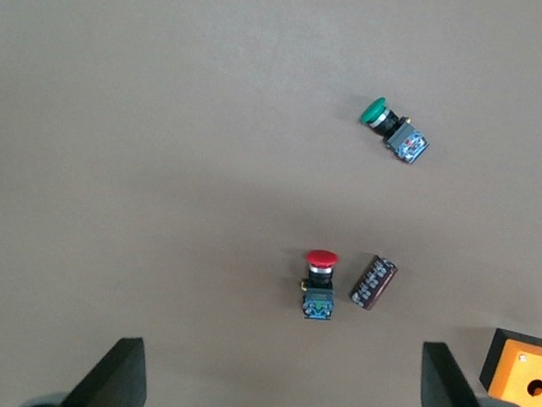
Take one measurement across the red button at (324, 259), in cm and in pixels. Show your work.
Real span ≈ 3.8 cm
Endpoints: (307, 259), (338, 259)
Apparent span = 338 − 307 = 31 px
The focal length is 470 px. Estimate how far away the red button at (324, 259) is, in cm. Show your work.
Distance = focal length × real span / apparent span = 470 × 3.8 / 31 = 57.6 cm
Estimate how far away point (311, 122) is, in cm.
56.1
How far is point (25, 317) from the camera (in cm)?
58.3
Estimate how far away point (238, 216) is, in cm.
57.4
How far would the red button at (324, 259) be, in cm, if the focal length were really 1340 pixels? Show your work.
Distance = focal length × real span / apparent span = 1340 × 3.8 / 31 = 164.3 cm
